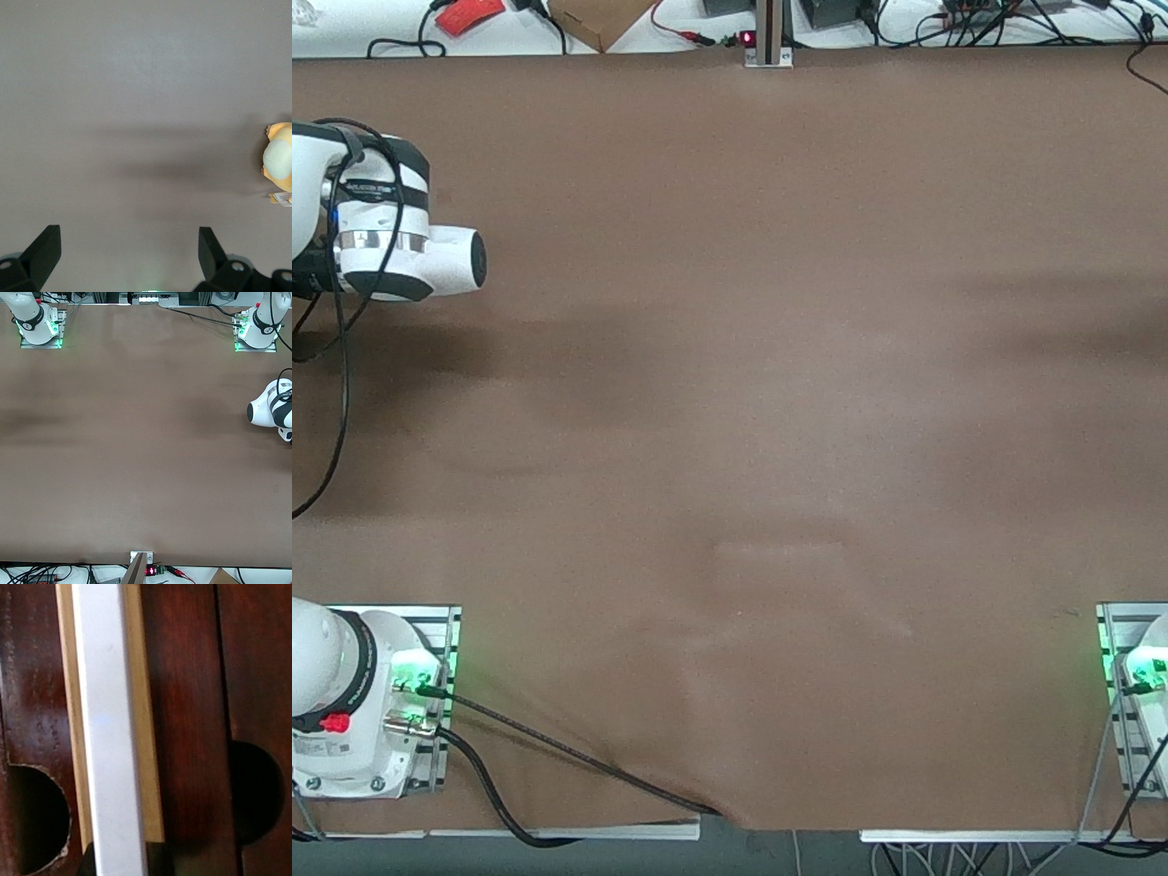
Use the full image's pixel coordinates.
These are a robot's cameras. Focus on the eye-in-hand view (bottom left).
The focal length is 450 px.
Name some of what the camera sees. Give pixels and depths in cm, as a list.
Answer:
- bar handle [108,742]: 13.4 cm
- pale strip [145,707]: 15.6 cm

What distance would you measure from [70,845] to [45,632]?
78 mm

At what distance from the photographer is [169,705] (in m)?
0.162

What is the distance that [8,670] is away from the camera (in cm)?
16.1

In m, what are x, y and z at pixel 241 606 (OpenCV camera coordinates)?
(0.035, -0.045, 0.159)

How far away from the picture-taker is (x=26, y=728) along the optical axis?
163 millimetres

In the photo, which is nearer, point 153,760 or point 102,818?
point 102,818

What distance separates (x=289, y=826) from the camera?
16.9cm

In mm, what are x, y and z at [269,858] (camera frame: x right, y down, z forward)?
(46, 48, 170)

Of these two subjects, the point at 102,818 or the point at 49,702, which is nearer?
the point at 102,818

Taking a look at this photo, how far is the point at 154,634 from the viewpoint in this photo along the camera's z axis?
0.159m

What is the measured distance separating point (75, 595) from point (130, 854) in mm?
79

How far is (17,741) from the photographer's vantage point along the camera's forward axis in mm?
164

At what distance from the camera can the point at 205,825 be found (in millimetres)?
167

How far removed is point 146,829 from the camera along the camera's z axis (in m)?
0.158

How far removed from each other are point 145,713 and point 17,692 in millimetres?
47
